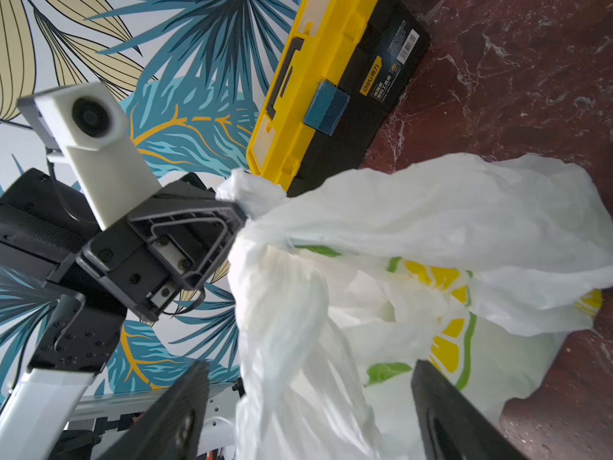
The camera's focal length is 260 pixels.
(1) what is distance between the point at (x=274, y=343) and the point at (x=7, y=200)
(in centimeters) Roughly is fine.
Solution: They're about 23 centimeters apart.
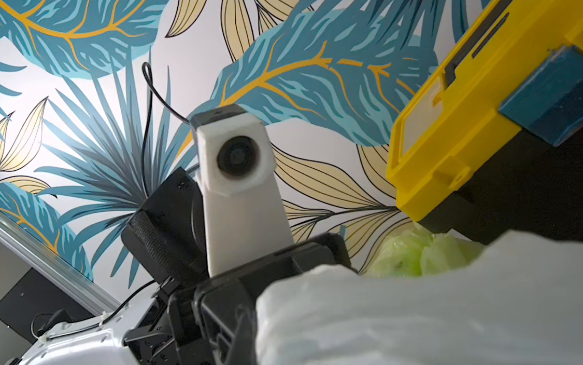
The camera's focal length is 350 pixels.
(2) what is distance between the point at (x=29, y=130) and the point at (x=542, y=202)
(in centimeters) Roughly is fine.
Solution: They're about 84 centimeters apart.
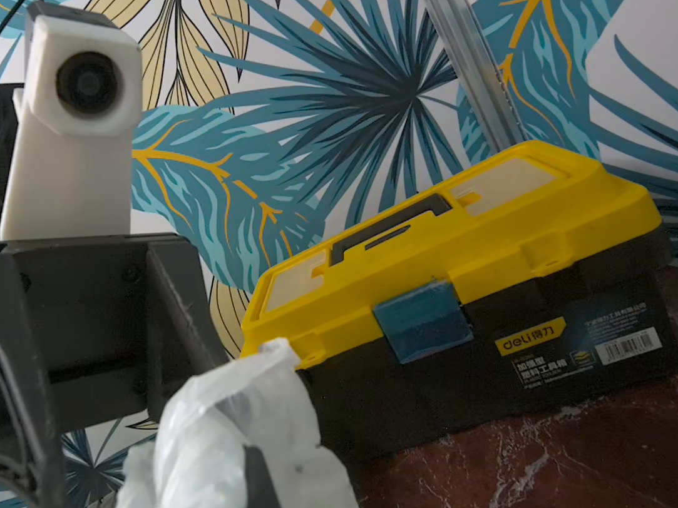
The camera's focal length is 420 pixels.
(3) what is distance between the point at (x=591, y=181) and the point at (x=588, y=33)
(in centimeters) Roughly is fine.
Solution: They're about 22 centimeters apart.
